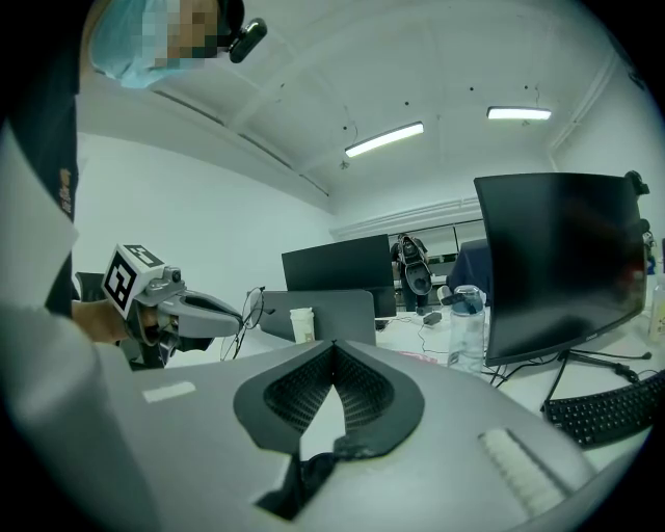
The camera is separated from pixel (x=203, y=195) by 57.7 in.
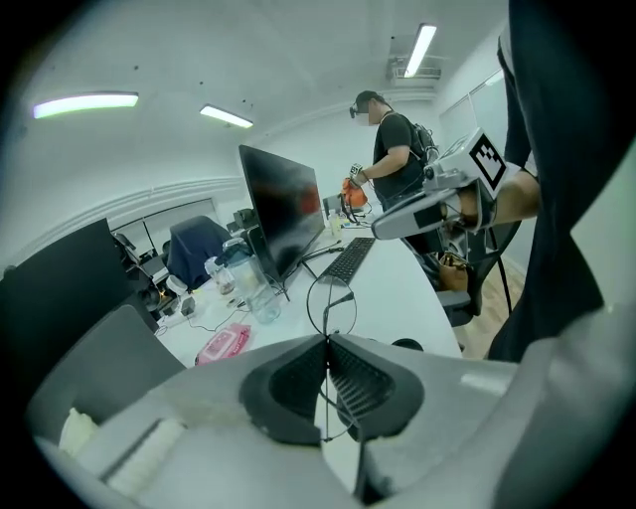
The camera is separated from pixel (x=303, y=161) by 116.7 in.
